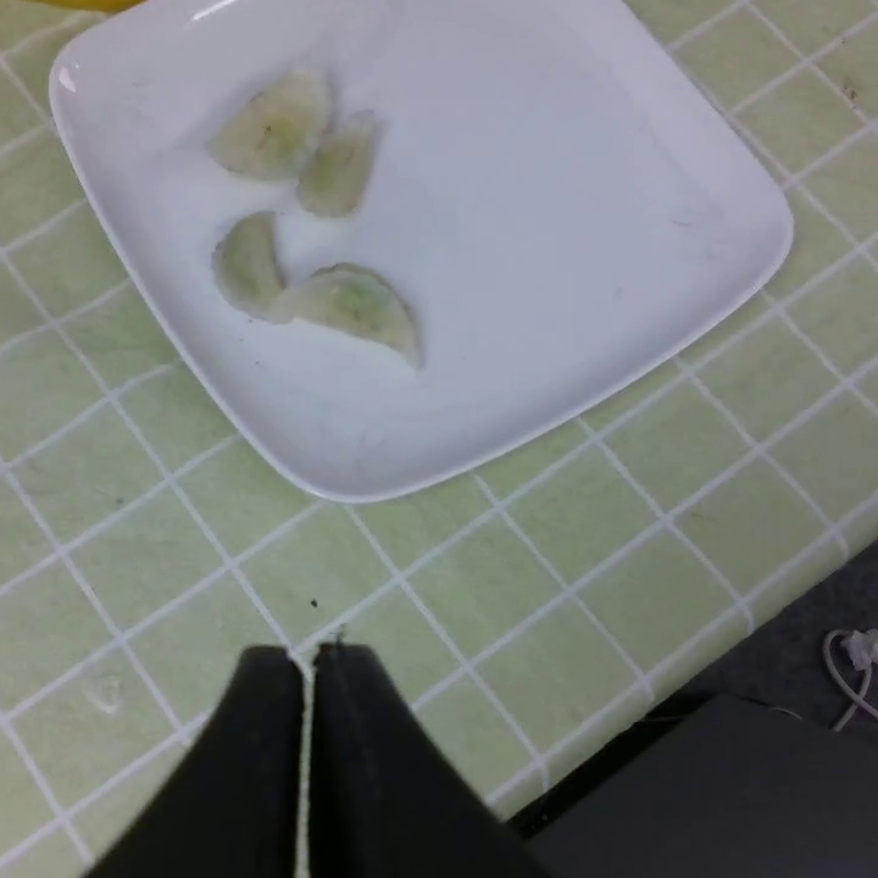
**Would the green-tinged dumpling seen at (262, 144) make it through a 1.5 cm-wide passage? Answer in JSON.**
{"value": false}

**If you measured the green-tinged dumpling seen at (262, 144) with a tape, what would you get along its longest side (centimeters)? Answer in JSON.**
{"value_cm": 5.4}

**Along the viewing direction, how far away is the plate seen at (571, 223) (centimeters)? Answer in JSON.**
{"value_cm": 44.7}

